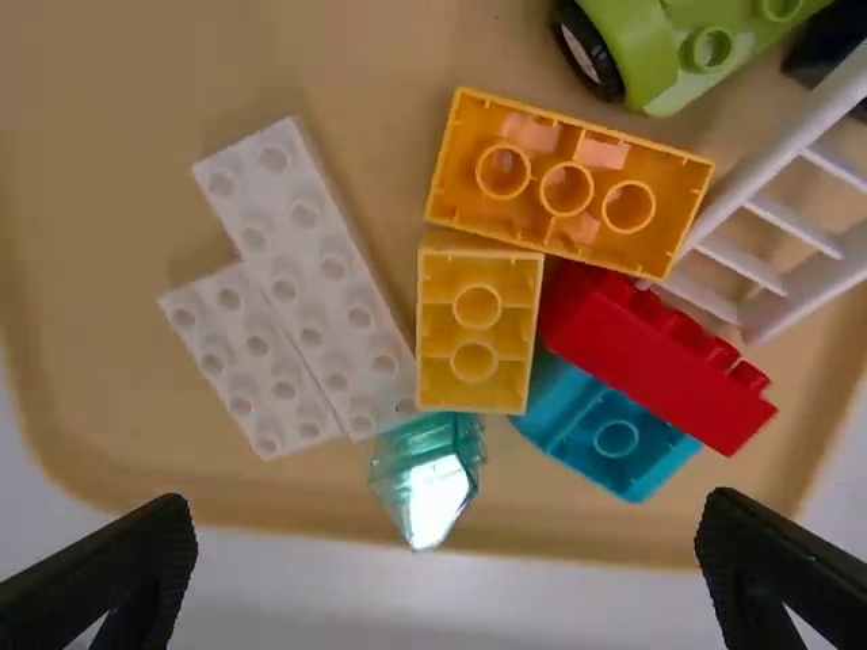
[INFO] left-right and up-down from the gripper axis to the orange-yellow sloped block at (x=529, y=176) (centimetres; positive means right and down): (2.0, -4.9)
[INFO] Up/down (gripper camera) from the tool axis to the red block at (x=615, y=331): up
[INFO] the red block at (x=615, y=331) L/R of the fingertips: right
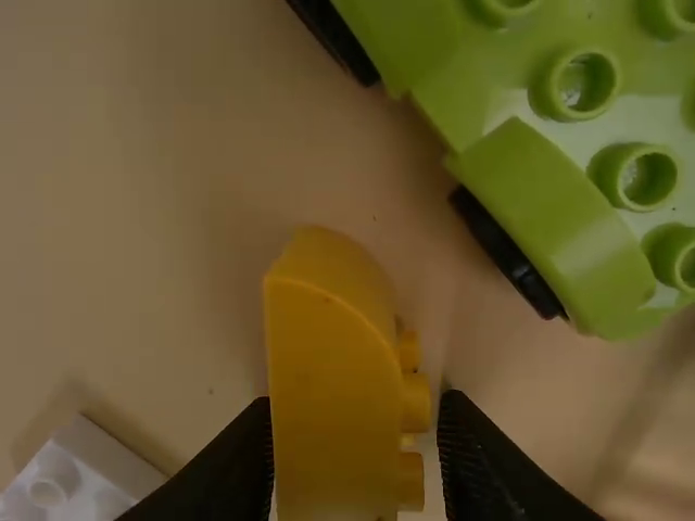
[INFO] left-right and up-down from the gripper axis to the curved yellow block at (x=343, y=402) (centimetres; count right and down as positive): (-0.2, -2.7)
